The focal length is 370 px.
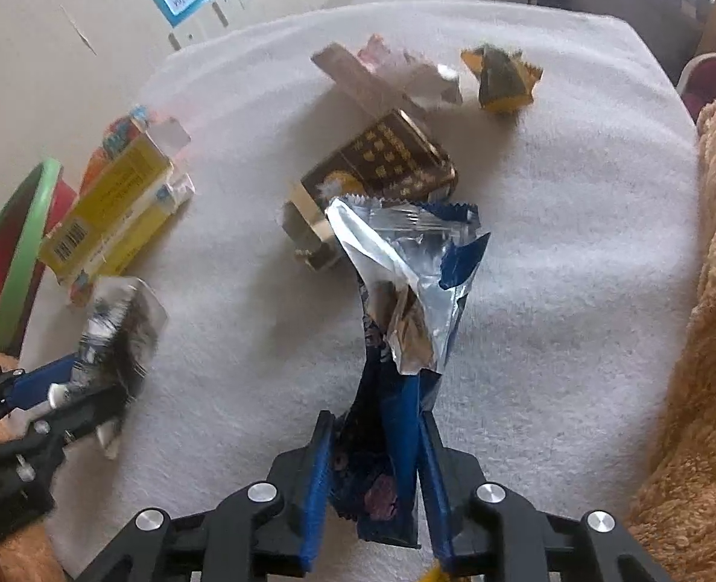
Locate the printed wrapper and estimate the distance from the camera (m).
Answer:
(122, 324), 0.147 m

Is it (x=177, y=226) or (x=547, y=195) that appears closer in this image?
(x=547, y=195)

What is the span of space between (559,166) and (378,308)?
151mm

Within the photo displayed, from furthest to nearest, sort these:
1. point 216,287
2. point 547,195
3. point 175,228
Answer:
point 175,228 > point 216,287 > point 547,195

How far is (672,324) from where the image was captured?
13.1 cm

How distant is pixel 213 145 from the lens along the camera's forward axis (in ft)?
0.816

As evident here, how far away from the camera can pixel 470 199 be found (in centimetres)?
18.0

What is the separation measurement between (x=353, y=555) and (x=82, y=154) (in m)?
0.761

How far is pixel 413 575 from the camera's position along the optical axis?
11.8 cm

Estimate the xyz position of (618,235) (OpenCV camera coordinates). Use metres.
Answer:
(0.132, -0.033, 0.155)

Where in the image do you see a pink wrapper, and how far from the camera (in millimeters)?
[403,70], 182 millimeters

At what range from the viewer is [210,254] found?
20.5cm

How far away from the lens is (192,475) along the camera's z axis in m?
0.156

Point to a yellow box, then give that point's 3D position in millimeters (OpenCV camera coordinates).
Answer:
(113, 209), at (-159, -58, 200)

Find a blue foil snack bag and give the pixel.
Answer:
[408, 263]

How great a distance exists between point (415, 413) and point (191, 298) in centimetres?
15.1

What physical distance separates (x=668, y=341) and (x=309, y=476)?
0.168 m

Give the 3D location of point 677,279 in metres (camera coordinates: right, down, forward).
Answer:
(0.163, -0.012, 0.138)

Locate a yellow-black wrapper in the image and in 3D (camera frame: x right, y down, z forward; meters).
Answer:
(500, 77), at (0.077, -0.123, 0.173)

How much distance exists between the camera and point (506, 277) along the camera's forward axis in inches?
6.29

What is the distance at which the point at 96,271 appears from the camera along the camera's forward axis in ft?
0.637

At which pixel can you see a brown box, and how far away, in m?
[385, 162], 0.170 m

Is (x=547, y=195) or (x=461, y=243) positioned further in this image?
(x=547, y=195)
